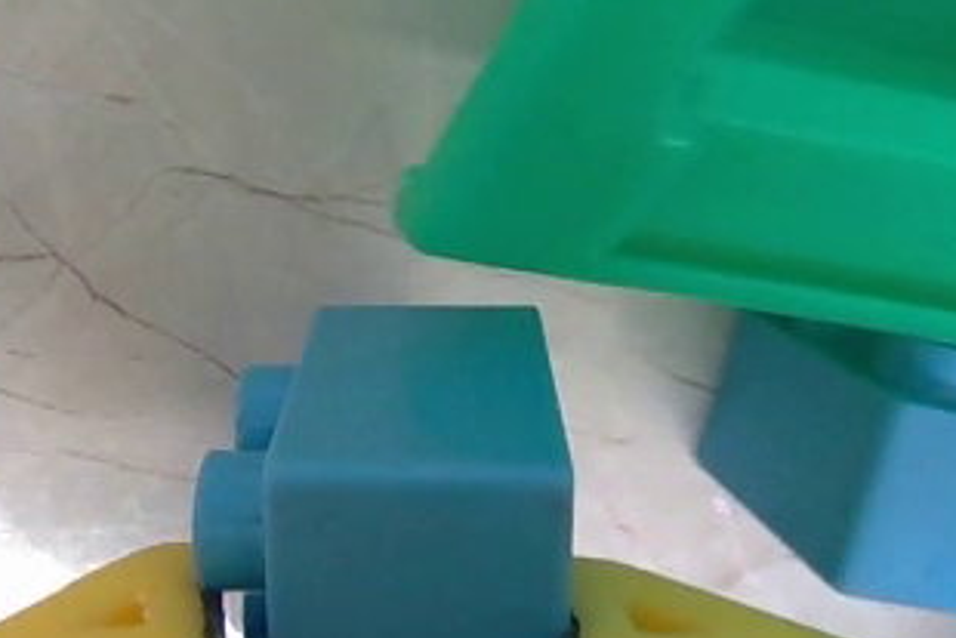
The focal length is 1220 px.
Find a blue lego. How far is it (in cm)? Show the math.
Pixel: (417, 565)
Opposite edges: (263, 605), (568, 605)
Apparent size = 568 - 263 = 305 px
Actual size ≈ 1.9 cm
Depth = focal length · actual size / apparent size = 1220 · 1.9 / 305 = 7.6 cm
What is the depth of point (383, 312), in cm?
10.0
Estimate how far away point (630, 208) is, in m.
0.092
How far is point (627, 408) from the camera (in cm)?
13.8
